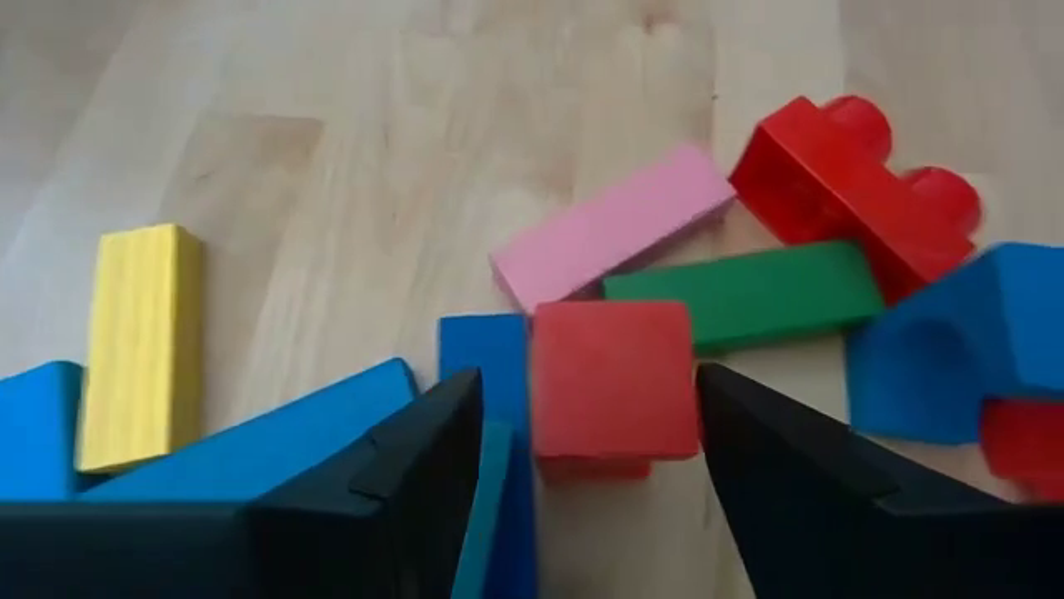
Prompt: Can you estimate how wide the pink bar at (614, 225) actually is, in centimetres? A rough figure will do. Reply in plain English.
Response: The breadth of the pink bar at (614, 225) is about 2 cm.

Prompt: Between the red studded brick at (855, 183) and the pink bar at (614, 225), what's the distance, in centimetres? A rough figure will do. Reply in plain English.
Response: The vector from the red studded brick at (855, 183) to the pink bar at (614, 225) has a length of 7 cm.

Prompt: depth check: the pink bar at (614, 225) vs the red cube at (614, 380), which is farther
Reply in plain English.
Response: As for the pink bar at (614, 225) and the red cube at (614, 380), the farther away is the pink bar.

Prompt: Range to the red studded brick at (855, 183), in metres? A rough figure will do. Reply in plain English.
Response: The red studded brick at (855, 183) appears at a camera distance of 0.14 m.

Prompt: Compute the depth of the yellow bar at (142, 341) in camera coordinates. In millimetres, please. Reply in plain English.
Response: Looking through the camera, the yellow bar at (142, 341) is about 152 mm away.

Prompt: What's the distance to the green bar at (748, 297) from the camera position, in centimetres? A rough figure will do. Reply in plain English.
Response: Looking through the camera, the green bar at (748, 297) is about 15 cm away.

